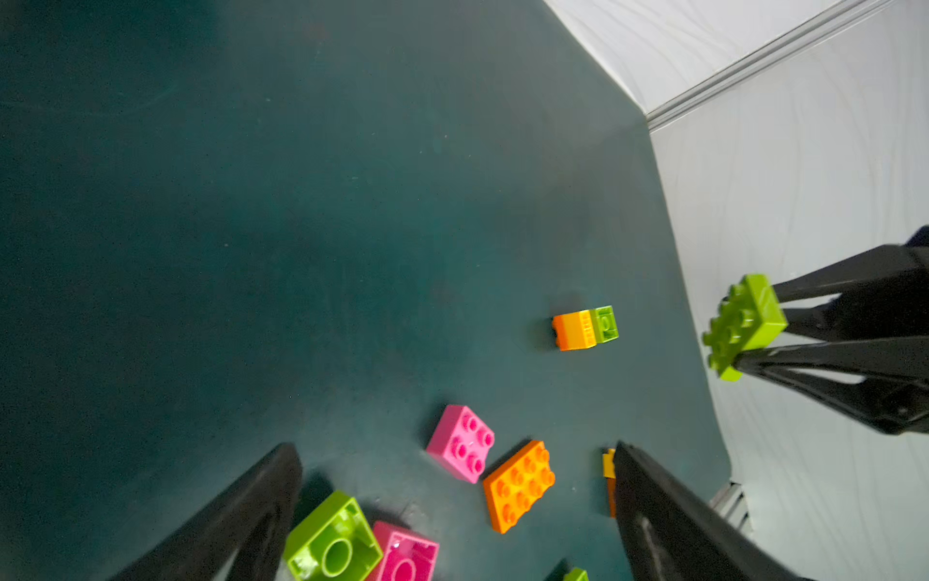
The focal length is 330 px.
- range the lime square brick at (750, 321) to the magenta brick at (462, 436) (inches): 6.6
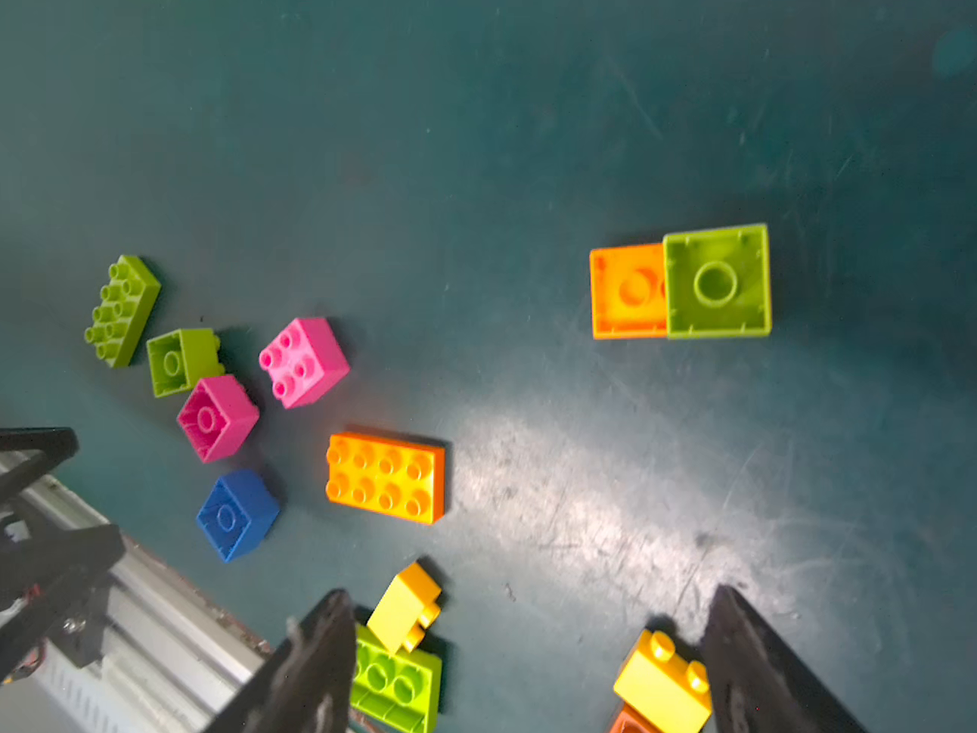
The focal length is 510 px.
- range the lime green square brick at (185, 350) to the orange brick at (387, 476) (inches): 5.7
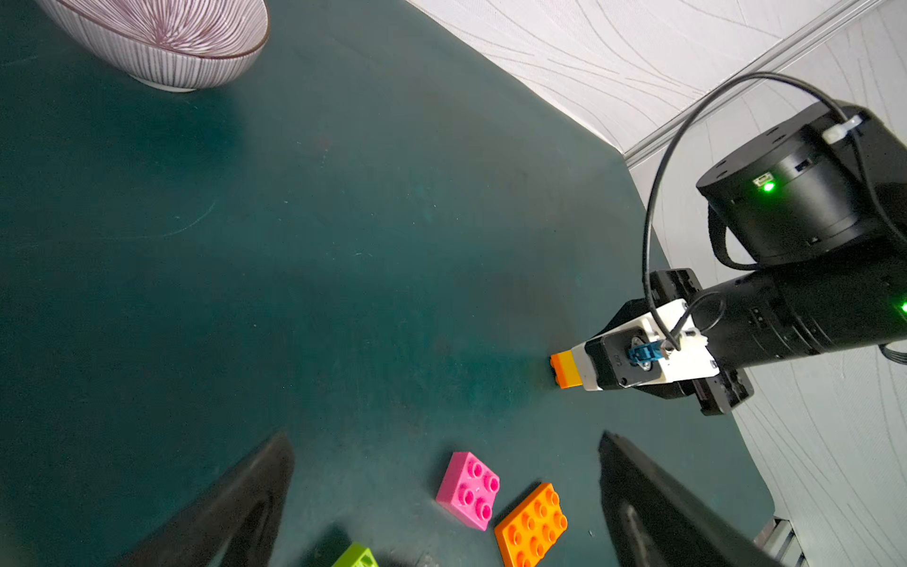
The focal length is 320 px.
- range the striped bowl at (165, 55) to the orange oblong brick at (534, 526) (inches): 13.8
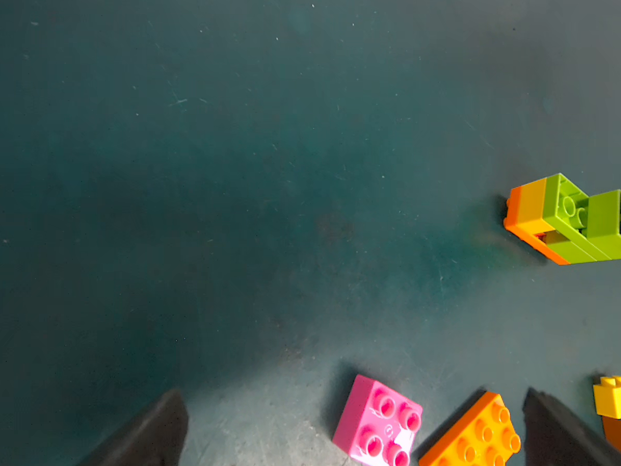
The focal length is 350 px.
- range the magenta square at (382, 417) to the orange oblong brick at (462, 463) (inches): 2.5
